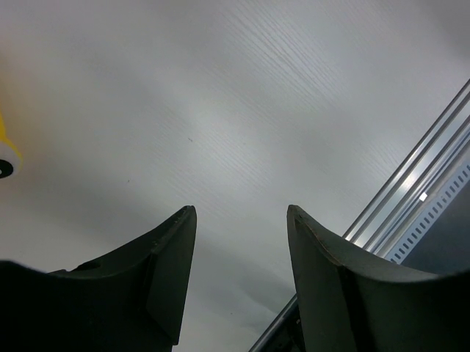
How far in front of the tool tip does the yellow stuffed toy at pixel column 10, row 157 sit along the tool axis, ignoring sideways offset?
approximately 0.096 metres

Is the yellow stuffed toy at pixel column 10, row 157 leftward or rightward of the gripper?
left

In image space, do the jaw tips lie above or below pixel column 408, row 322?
above

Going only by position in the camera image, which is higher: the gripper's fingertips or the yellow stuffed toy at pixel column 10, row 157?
the yellow stuffed toy at pixel column 10, row 157

